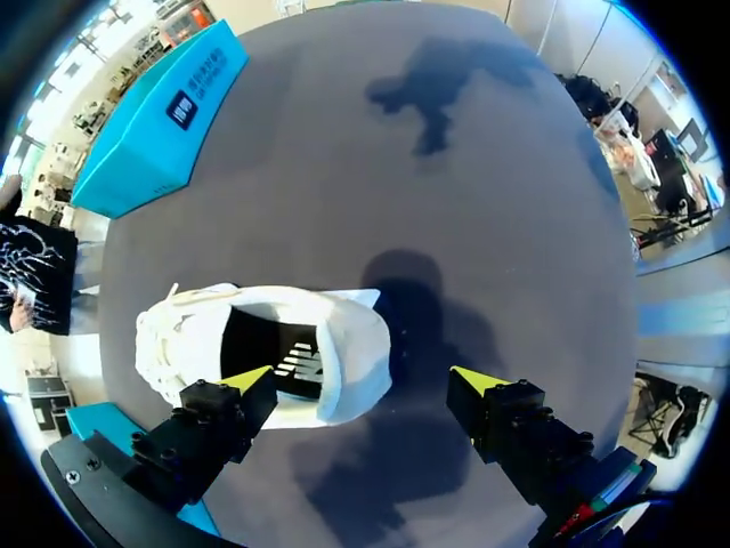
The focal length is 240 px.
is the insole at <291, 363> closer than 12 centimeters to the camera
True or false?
false
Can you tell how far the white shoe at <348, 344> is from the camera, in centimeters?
approximately 10.4 centimeters
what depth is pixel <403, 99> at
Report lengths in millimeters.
approximately 240 millimeters
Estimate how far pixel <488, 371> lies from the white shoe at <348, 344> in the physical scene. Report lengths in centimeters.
approximately 15.6 centimeters
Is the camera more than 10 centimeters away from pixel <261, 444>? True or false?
true
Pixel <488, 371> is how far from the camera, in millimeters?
approximately 186 millimeters
